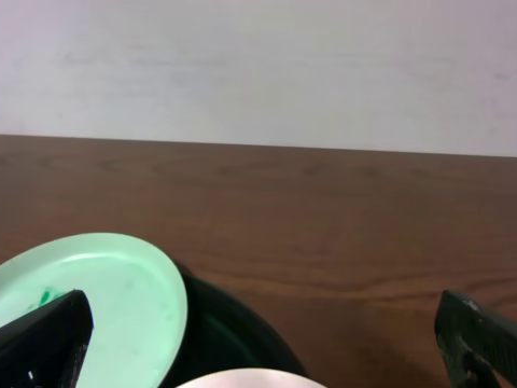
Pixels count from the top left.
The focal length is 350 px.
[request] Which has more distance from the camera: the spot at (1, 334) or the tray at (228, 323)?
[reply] tray at (228, 323)
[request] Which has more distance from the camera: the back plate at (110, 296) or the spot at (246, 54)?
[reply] spot at (246, 54)
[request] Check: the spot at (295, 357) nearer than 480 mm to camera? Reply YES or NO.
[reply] YES
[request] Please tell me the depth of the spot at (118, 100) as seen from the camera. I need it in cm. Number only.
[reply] 60.2
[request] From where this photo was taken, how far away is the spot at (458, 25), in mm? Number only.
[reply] 473
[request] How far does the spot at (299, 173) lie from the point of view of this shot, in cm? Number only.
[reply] 51.4
